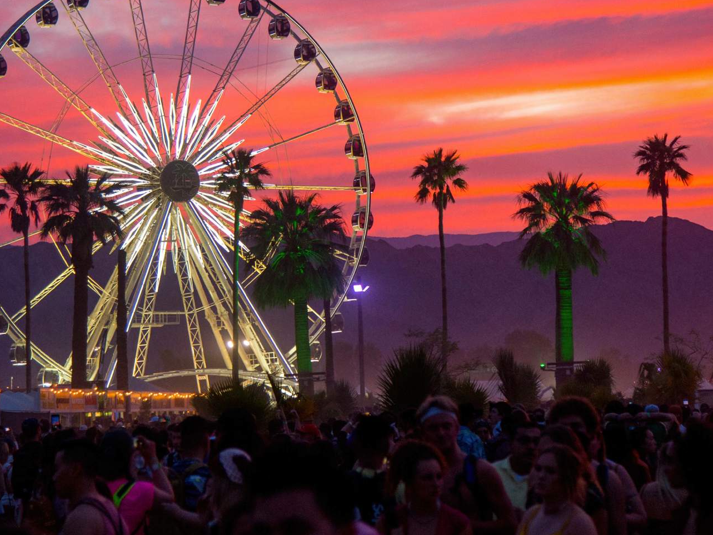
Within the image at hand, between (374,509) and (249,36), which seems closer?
(374,509)

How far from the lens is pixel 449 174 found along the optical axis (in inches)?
2326

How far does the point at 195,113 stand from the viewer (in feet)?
146

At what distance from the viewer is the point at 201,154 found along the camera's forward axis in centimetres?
4467

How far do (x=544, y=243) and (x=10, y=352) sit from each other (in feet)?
80.3

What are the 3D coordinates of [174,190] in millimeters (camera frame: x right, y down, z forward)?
(-7028, -2973, 43951)

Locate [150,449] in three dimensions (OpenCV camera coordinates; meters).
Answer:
(-1.30, 1.15, 7.23)

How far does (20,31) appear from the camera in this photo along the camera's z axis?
41902mm

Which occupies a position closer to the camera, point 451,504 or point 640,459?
point 451,504

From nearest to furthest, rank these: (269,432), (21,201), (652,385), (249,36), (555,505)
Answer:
(555,505), (269,432), (652,385), (249,36), (21,201)

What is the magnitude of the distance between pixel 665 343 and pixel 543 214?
8.49m

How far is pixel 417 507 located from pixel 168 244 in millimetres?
41903

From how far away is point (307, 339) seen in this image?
49433 millimetres

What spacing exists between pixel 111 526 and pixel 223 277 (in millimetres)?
42493

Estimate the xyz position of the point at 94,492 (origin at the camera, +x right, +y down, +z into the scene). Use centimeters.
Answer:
(-131, 112, 573)

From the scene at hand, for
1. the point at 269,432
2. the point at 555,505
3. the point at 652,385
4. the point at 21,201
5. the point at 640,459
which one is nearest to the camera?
the point at 555,505

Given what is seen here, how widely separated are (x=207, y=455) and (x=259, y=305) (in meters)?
42.7

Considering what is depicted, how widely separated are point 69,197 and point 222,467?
44.8 m

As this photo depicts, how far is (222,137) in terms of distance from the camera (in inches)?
1785

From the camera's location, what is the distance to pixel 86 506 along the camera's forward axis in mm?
5517

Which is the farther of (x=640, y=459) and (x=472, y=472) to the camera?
(x=640, y=459)

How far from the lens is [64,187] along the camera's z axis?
49.2 metres

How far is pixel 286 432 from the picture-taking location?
11.9 m
